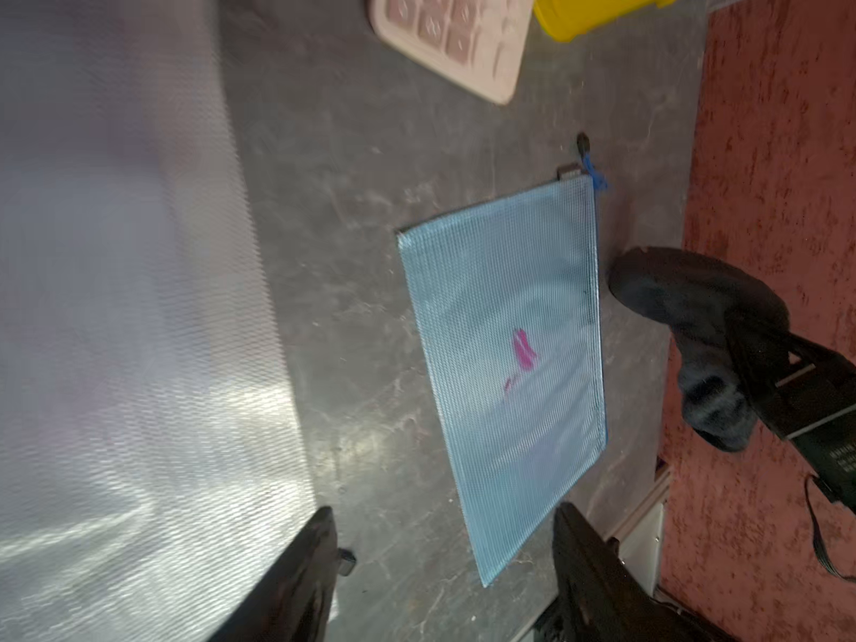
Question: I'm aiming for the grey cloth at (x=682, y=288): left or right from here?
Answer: From what I can see, right.

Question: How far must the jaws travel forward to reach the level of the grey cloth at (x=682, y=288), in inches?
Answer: Roughly 10.2 inches ahead of the tips.

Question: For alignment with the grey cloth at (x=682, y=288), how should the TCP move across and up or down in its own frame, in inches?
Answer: Move 9.0 inches to the right and 1.8 inches down.

